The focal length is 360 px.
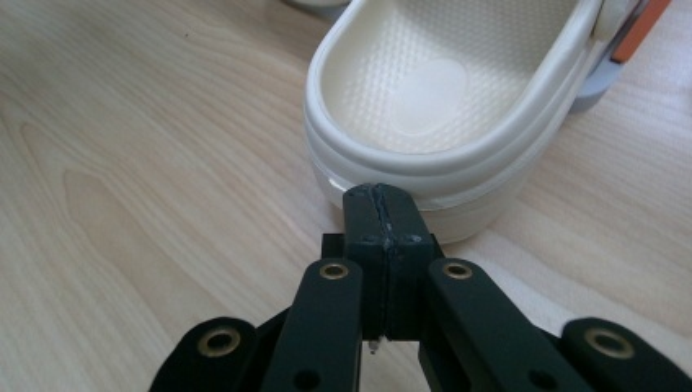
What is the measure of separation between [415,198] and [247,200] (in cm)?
9.9

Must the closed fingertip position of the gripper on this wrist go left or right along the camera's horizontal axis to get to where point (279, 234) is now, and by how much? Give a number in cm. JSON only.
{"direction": "left", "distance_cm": 3.9}

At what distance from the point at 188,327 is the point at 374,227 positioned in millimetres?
112

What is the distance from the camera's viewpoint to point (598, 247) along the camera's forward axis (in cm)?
14.2

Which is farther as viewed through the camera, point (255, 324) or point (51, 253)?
point (51, 253)

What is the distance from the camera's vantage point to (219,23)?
0.237 meters

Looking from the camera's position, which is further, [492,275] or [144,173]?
[144,173]

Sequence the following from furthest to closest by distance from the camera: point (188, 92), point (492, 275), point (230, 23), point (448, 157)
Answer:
point (230, 23)
point (188, 92)
point (492, 275)
point (448, 157)

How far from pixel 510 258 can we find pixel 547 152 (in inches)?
2.18

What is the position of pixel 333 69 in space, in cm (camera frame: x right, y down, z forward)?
(-0.4, -4.8, 13.5)

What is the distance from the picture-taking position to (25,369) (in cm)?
15.4

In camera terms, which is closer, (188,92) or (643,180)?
(643,180)

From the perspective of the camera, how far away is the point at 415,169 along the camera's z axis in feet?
0.313

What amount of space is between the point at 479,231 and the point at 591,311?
0.162ft

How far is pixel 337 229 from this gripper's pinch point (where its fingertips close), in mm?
51

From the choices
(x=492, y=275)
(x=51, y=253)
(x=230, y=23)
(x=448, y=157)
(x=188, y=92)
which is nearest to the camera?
(x=448, y=157)

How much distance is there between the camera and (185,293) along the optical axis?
0.520 feet

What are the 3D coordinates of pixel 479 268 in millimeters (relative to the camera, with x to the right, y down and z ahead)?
(28, 15, 74)

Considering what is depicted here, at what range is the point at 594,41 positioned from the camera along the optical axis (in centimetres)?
10.8

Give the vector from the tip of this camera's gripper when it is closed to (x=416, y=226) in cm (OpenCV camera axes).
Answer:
(0.8, 0.1, -3.0)

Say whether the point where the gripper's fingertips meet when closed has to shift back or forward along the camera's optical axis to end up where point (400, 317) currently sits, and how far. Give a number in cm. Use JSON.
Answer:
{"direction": "back", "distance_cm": 3.4}

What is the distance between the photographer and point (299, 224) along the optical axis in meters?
0.165

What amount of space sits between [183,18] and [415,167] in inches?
9.07

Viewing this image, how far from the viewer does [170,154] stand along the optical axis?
0.194 meters

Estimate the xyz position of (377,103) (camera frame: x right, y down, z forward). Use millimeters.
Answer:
(14, -40, 154)

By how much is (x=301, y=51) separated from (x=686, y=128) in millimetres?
197

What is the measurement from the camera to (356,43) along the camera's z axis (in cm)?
15.0
